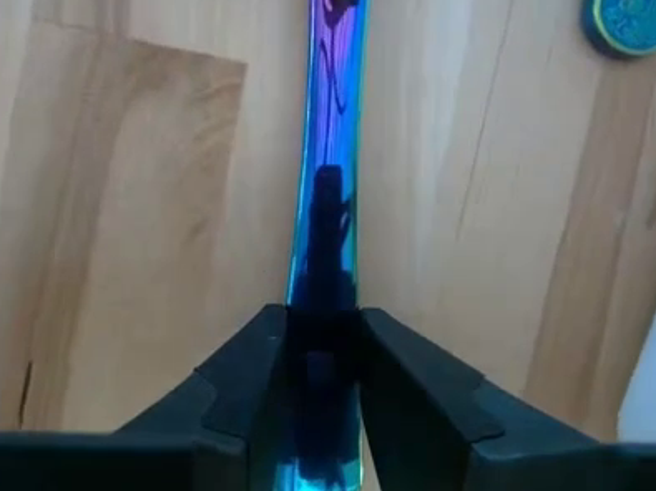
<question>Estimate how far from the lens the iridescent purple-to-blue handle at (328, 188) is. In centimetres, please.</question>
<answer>10.5 centimetres</answer>
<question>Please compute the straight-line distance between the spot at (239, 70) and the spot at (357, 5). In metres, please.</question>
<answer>0.026 metres</answer>
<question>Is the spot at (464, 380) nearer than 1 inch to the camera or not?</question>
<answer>nope</answer>
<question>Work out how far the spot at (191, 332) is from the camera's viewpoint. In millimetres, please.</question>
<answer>106 millimetres</answer>
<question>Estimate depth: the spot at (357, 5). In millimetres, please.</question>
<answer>105 millimetres</answer>
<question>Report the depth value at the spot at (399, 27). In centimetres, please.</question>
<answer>11.2 centimetres</answer>
